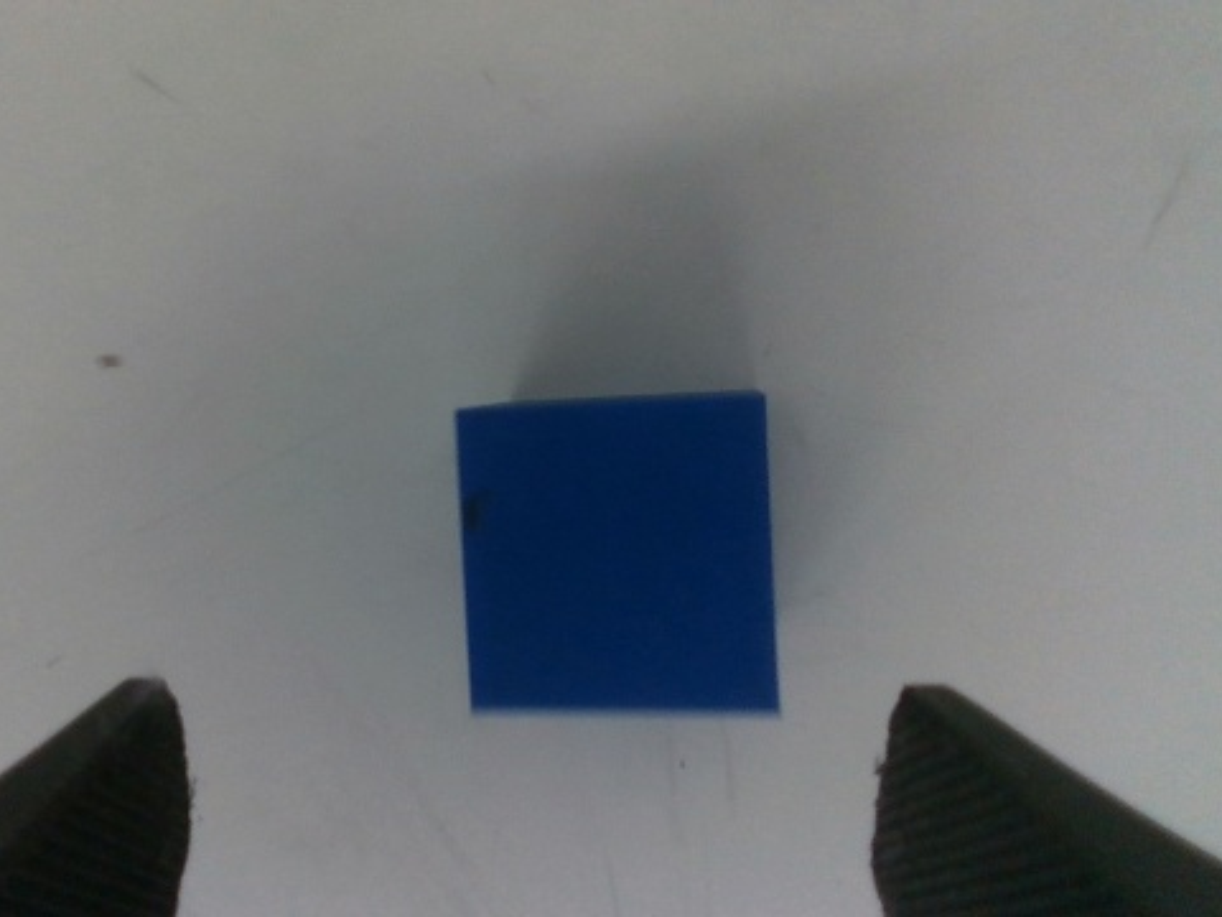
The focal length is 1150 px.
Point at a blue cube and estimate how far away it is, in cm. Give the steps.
Position in the image: (617, 551)
Edges: (610, 398), (624, 708)
Size in pixels = sqrt((624 - 610)^2 + (708 - 398)^2) = 310 px
True size: about 4.9 cm
Distance = focal length * true size / size in pixels = 1150 * 4.9 / 310 = 18.2 cm
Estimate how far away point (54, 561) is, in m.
0.256
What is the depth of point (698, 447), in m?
0.178
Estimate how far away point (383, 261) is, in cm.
23.7
